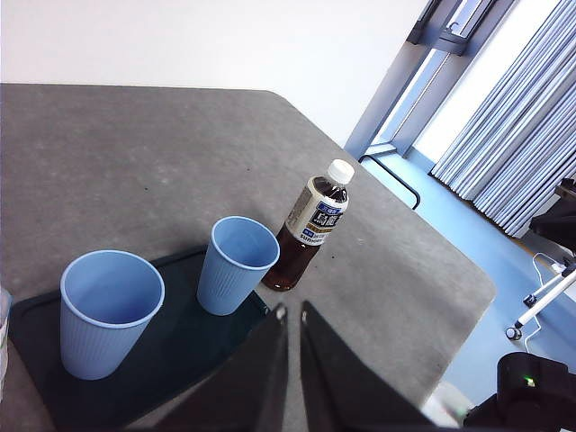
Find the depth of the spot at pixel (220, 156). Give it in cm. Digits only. 79.1
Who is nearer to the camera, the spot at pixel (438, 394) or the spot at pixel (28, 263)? spot at pixel (28, 263)
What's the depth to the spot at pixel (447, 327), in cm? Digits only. 71.6
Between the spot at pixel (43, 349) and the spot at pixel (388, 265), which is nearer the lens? spot at pixel (43, 349)
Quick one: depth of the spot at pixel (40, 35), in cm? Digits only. 64.0
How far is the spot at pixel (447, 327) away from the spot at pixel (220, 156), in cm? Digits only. 52.1
